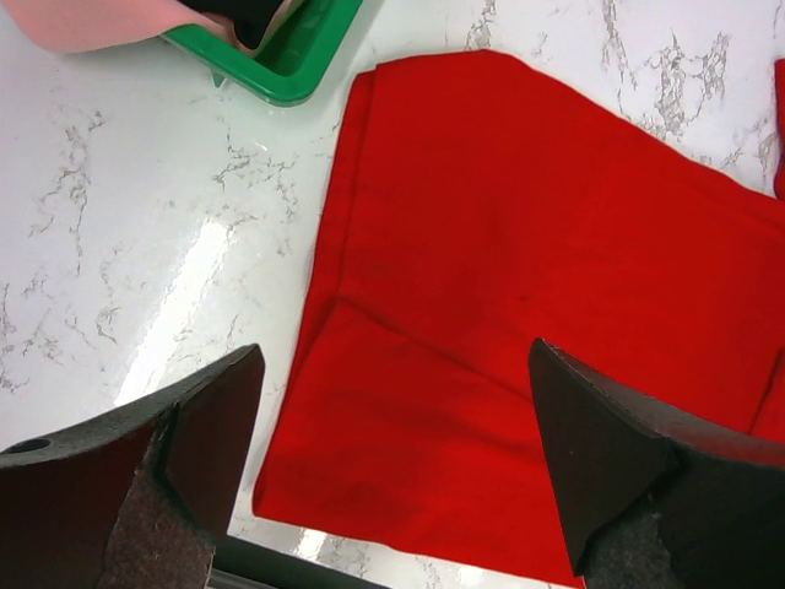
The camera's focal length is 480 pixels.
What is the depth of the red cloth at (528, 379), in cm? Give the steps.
Real size ~ 34.0 cm
Edge pixels: (484, 565), (594, 105)
Apparent size = sqrt((594 - 484)**2 + (565 - 105)**2) = 473 px
Distance = focal length * real size / apparent size = 480 * 34.0 / 473 = 34.5 cm
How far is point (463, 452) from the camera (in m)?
0.33
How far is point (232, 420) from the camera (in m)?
0.12
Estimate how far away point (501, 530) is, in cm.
34.5
